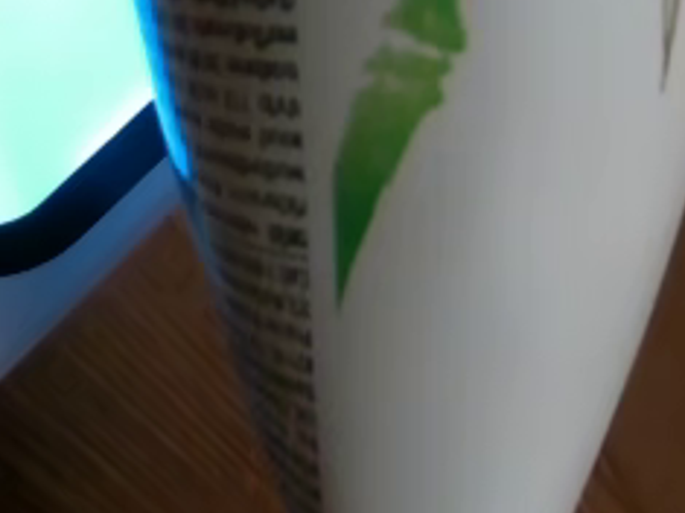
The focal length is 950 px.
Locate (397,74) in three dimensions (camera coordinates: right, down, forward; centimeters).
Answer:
(0.3, -1.1, 5.5)

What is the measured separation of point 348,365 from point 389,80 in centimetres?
1.9

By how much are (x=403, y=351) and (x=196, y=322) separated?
6.41 inches

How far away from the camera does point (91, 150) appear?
0.411 feet

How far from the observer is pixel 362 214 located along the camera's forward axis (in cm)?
5.8

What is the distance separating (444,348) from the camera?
60mm

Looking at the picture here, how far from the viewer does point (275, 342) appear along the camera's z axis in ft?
0.212

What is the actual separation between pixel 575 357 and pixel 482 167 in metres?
0.015

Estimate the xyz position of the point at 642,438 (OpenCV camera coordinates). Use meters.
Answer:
(0.104, 0.063, 0.318)

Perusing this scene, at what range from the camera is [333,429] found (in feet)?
0.209

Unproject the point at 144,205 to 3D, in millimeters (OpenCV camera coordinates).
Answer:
(-26, -7, 130)

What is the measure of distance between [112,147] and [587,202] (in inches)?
3.23

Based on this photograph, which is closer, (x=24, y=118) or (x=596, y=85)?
(x=596, y=85)

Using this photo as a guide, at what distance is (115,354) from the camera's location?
205 mm

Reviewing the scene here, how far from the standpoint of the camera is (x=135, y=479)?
0.206m

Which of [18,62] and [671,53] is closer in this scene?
[671,53]

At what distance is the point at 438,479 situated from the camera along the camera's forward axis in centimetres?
6.3

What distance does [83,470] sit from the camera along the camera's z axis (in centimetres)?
19.8

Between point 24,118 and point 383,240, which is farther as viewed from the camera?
point 24,118

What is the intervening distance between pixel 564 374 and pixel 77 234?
81mm

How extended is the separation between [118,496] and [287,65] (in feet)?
0.537
